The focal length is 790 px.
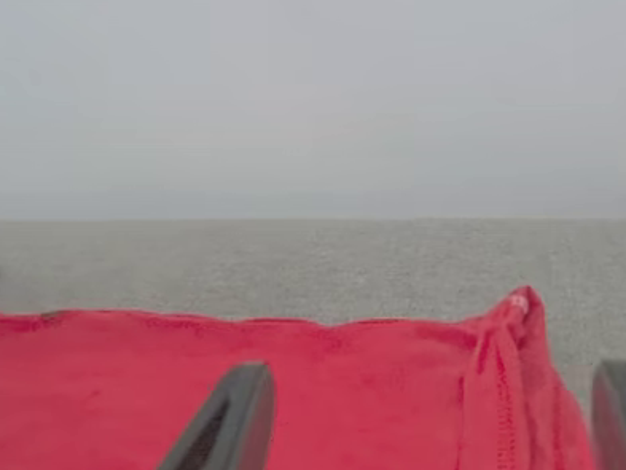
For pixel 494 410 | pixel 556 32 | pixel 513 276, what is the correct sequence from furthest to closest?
pixel 556 32 > pixel 513 276 > pixel 494 410

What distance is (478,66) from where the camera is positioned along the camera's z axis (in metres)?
0.543

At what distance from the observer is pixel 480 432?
0.246 m

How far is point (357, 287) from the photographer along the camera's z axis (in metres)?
0.353

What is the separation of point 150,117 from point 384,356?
1.220 ft

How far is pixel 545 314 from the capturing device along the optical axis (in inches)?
12.33

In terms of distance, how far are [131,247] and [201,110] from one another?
202 mm

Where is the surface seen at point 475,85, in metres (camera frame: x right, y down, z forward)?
(0.116, -0.107, 0.550)

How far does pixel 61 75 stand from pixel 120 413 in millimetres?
383

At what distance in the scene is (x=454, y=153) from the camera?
22.78 inches

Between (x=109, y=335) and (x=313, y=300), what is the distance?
8.5cm

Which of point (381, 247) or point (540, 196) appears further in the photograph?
point (540, 196)

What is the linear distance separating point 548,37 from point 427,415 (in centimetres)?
34.9

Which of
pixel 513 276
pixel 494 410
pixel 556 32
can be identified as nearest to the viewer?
pixel 494 410

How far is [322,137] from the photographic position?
59.2cm

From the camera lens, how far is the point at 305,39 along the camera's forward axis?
0.556 metres

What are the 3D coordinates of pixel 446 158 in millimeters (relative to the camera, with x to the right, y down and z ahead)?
(101, -58, 583)

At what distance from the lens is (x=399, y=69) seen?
55.5 centimetres

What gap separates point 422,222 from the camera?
1.331 ft

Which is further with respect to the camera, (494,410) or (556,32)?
(556,32)

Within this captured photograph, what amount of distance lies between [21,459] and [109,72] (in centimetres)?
38.1

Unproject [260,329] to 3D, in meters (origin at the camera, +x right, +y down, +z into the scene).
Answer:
(-0.021, 0.038, 0.321)
